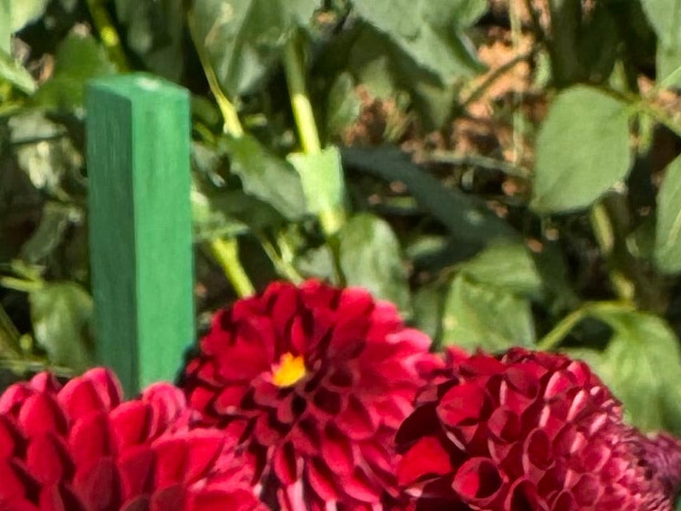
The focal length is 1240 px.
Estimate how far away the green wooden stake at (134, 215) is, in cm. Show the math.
Endpoints: (135, 74), (144, 389)
Real size ≈ 15.0 cm
Size in the image = √((144 − 135)² + (389 − 74)²) = 315 px
Distance from the camera = focal length × real size / size in the image = 1240 × 15.0 / 315 = 59.0 cm
